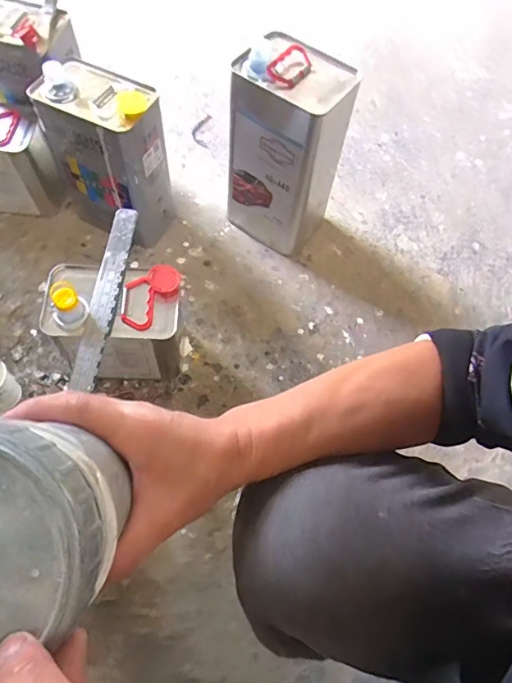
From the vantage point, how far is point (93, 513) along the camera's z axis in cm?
18.7

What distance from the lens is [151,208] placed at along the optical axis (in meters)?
0.873

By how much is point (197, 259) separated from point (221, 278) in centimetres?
5.9

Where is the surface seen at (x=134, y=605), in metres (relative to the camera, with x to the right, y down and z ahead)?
(-0.160, 0.346, 0.611)

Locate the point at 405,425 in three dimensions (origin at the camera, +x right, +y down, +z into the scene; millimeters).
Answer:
(109, 61, 340)

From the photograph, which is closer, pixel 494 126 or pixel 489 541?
pixel 489 541

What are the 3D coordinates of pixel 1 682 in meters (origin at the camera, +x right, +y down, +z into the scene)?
(-0.080, 0.107, 0.146)

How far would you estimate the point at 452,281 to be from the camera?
87.0 centimetres

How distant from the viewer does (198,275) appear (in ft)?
2.792

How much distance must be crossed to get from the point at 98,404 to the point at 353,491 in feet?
0.560

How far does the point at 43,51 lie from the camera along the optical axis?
27.75 inches

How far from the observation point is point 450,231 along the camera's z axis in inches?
36.20

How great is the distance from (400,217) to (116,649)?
0.863m

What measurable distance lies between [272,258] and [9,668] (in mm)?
774

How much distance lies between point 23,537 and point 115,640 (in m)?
0.541

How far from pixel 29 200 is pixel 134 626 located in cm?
71.3

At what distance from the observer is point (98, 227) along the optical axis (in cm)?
88.7

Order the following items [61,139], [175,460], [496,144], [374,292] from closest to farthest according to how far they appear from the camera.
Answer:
[175,460] → [61,139] → [374,292] → [496,144]

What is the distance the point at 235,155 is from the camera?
76.1 cm

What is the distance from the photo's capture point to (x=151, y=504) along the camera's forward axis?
0.273 m

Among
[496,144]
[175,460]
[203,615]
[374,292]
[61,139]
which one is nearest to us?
[175,460]

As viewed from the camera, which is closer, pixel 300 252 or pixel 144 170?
pixel 144 170

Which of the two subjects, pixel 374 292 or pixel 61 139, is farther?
pixel 374 292
